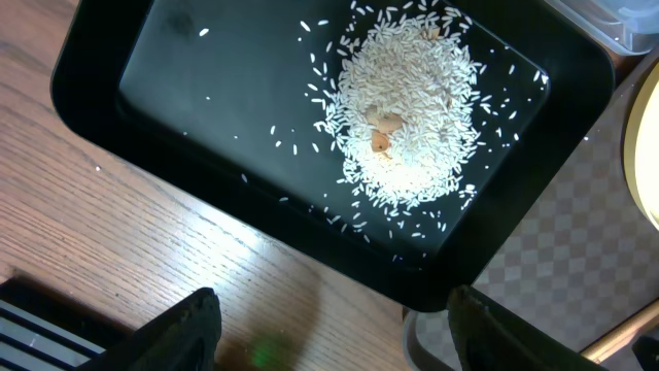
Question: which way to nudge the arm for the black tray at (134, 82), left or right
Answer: left

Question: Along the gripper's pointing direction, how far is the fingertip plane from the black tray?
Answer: 15 cm

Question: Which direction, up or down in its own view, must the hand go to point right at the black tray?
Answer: up

